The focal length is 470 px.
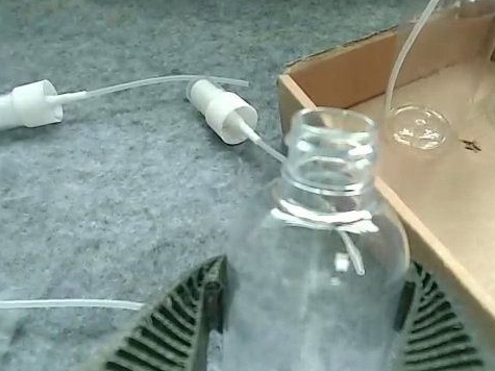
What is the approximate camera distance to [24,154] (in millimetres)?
259

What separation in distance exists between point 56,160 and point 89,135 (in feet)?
0.068

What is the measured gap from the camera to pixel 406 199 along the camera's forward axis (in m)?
0.221

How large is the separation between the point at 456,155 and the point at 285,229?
0.541ft

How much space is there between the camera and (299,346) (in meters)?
0.110

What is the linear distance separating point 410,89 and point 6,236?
0.651 feet

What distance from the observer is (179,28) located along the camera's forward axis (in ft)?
1.055

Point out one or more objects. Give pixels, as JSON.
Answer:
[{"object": "clear bottle", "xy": [316, 252]}]

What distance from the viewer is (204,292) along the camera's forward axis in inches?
4.43

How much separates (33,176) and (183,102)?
8.7cm

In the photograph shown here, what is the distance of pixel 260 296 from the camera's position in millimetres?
110

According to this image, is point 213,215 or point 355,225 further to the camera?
point 213,215

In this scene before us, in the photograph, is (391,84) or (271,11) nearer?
(391,84)

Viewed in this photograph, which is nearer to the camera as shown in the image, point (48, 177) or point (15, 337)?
point (15, 337)

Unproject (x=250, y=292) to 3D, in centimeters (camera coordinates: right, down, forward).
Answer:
(0.1, 2.5, 11.2)

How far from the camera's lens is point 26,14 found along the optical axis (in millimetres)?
341

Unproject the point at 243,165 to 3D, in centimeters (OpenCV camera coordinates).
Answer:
(-0.2, -1.0, 24.2)

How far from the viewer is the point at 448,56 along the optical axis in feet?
0.632
